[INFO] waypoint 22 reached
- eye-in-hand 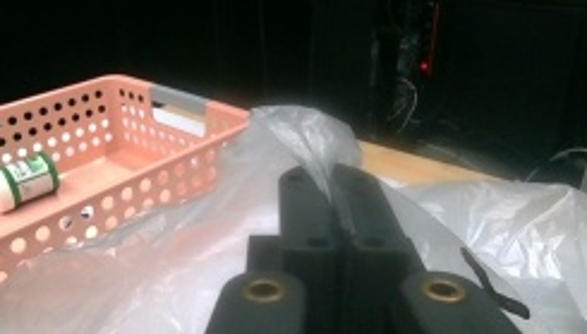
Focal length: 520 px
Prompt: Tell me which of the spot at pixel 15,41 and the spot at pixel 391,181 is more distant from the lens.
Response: The spot at pixel 15,41

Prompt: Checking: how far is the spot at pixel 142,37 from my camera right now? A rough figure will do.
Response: About 1429 mm

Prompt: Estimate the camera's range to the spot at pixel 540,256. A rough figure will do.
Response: About 347 mm

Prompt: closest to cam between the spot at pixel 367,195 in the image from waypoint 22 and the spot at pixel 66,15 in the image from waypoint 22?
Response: The spot at pixel 367,195 in the image from waypoint 22

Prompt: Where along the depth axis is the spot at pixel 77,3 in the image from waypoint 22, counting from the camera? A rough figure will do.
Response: About 1246 mm

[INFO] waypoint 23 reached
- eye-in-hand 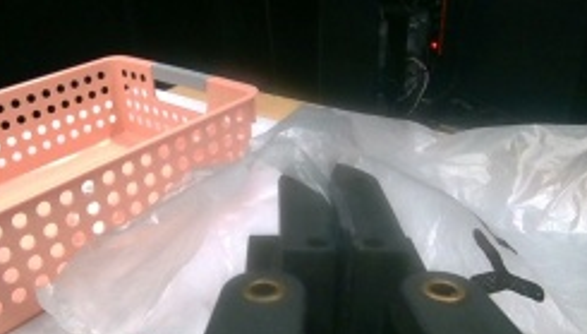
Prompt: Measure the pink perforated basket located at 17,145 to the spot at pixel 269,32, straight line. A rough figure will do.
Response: About 1131 mm

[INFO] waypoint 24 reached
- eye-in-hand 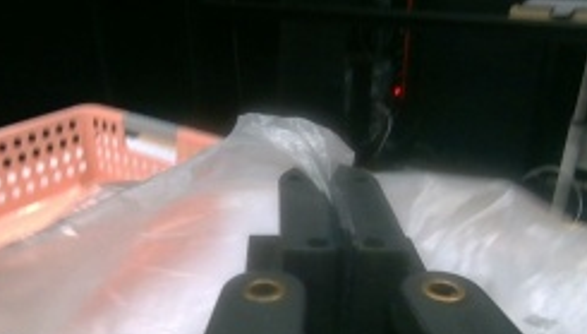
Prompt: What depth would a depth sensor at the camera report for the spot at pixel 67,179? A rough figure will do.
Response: About 543 mm

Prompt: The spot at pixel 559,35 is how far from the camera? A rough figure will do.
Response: About 1000 mm

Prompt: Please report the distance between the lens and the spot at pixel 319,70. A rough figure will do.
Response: About 1631 mm

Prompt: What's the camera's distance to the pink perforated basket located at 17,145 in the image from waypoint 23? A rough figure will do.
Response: About 478 mm

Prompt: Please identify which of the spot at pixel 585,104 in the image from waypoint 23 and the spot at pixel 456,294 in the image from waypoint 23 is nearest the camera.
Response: The spot at pixel 456,294 in the image from waypoint 23

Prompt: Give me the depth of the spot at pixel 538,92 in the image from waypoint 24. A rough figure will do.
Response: About 1614 mm

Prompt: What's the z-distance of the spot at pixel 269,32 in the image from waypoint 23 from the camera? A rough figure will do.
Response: About 1531 mm

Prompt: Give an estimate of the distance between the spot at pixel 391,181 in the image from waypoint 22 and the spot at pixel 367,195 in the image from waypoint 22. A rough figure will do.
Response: About 417 mm

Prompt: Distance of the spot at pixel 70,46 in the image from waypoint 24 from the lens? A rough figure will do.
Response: About 1291 mm

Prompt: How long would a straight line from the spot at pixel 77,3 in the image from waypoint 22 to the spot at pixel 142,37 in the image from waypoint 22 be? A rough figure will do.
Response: About 212 mm

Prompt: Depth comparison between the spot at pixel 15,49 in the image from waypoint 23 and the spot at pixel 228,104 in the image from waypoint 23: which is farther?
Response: The spot at pixel 15,49 in the image from waypoint 23

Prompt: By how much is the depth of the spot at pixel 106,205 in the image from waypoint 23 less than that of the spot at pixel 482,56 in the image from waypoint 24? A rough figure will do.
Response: 1517 mm

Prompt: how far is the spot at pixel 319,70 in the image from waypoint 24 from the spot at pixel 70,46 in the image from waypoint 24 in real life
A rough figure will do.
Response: About 719 mm

